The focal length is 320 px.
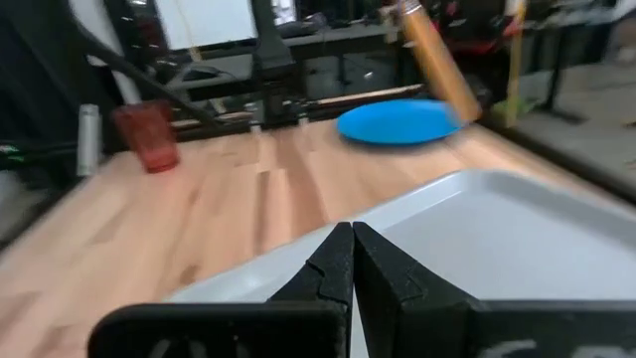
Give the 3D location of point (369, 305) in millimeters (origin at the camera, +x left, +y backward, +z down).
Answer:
(-11, -81, 32)

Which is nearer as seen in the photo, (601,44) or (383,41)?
(383,41)

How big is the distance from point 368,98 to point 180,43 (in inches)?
101.35

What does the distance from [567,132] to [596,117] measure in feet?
1.536

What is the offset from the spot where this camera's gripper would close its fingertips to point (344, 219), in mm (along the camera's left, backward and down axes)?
(-14, -278, 30)

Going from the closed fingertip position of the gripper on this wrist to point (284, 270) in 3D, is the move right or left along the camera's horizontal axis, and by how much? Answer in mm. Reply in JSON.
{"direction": "left", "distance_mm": 49}

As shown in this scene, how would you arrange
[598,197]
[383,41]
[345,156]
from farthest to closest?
[383,41] > [345,156] > [598,197]

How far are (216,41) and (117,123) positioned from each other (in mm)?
2639

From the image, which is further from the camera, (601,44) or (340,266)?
(601,44)

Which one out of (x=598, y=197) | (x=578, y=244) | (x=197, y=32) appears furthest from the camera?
(x=197, y=32)

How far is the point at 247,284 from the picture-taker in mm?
301

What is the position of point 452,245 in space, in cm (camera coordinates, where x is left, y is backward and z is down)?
(-13.1, -32.7, 6.7)

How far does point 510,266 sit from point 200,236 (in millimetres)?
334

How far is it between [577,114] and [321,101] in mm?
3102

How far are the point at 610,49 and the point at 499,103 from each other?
2.372 metres

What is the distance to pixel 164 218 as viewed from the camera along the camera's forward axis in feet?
1.430

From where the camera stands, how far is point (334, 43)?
3.490ft

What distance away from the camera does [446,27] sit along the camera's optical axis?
2119mm

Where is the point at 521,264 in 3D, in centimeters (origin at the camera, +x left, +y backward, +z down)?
(-18.1, -29.4, 7.8)

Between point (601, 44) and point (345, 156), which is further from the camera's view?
point (601, 44)

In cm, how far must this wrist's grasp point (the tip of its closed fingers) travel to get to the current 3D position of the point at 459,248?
25.1

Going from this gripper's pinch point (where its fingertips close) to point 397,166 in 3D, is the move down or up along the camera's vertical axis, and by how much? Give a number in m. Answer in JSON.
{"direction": "up", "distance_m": 0.037}

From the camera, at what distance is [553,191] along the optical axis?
1.167ft

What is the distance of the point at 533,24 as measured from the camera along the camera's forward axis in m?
2.304

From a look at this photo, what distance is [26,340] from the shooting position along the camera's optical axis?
28.1 cm

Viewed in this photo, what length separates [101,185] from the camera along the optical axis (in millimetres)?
554

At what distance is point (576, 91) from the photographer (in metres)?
3.438
